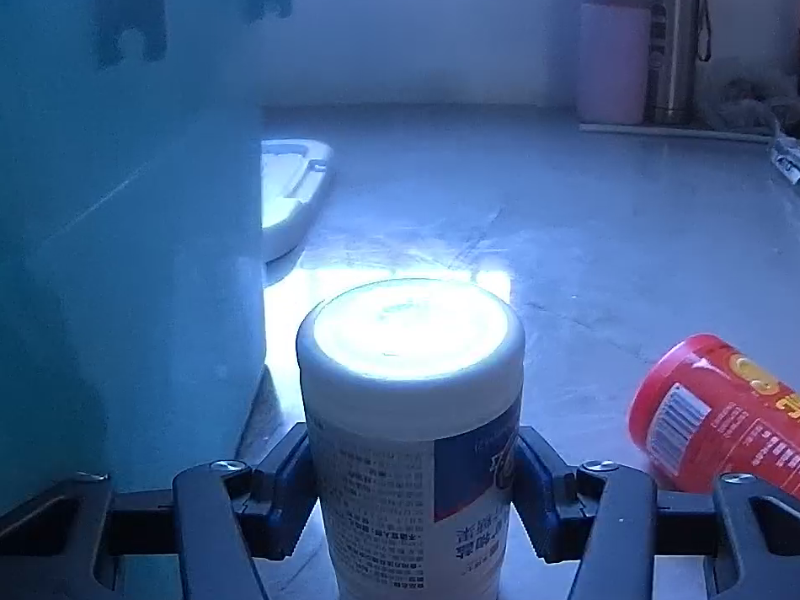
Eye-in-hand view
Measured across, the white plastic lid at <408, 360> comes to 4.2 cm.
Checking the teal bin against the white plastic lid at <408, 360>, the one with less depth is the teal bin.
